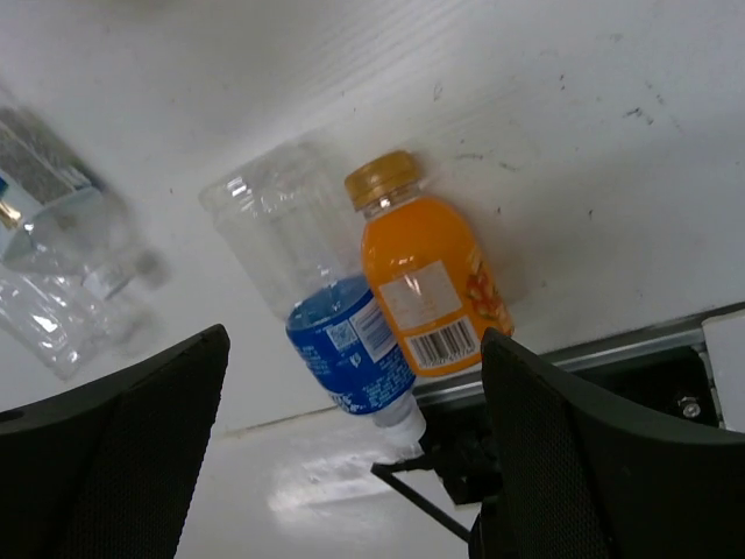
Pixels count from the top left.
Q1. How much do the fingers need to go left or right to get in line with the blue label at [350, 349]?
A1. 7 millimetres left.

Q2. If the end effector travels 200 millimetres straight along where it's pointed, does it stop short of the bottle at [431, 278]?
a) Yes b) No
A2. b)

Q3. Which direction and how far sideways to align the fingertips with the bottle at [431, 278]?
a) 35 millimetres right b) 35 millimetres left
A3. a)

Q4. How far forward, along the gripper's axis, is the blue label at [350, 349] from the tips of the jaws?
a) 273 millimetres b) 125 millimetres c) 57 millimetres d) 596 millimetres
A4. c)

